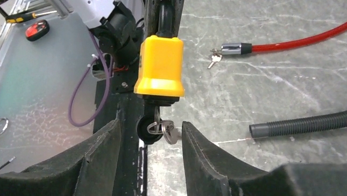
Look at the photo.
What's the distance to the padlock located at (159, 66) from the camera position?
13.2 centimetres
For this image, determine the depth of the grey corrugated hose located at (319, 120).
38.2 centimetres
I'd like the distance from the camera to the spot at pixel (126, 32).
47.3 centimetres
